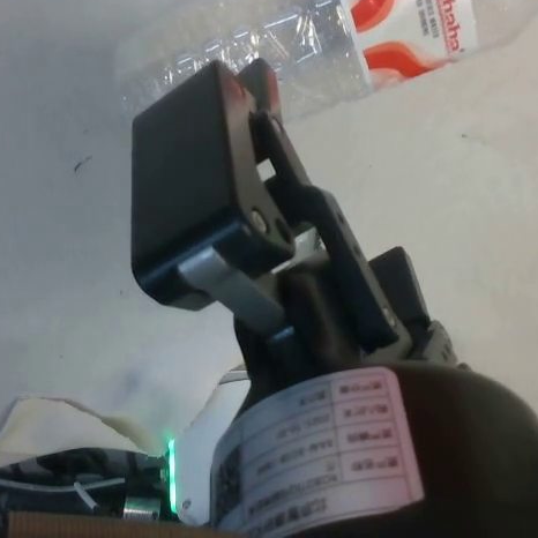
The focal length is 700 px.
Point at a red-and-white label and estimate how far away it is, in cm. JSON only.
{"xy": [413, 29], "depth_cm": 29.0}
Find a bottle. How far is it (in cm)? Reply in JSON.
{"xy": [340, 42], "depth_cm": 29.6}
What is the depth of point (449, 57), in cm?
29.9
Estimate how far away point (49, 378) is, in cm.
59.7
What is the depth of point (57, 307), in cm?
52.2
